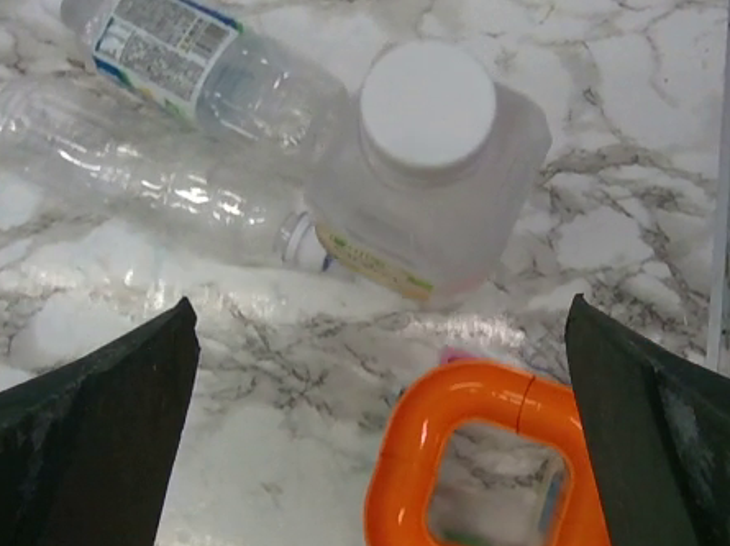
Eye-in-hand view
Judging by the picture, is the gripper right of the white cap near (x=428, y=97) or left of it?
Left.
What is the camera-frame offset (left/right, up/down, forward/back) of the bottle near (x=419, y=187) relative to the white cap near (x=428, y=97)?
Left 0.3 centimetres; down 2.4 centimetres; forward 1.0 centimetres.
